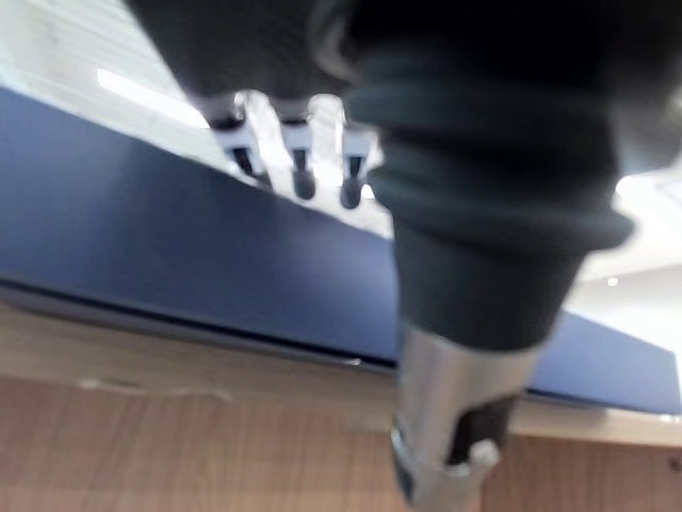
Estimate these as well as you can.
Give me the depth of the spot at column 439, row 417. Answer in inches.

approx. 2.9 in

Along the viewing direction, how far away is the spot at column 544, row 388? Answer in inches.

approx. 4.8 in

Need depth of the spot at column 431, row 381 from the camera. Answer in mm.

approx. 71 mm

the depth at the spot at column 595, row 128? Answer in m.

approx. 0.047 m

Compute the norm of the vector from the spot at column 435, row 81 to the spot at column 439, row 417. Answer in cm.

approx. 6.8 cm

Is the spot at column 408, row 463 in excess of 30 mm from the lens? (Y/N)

Y

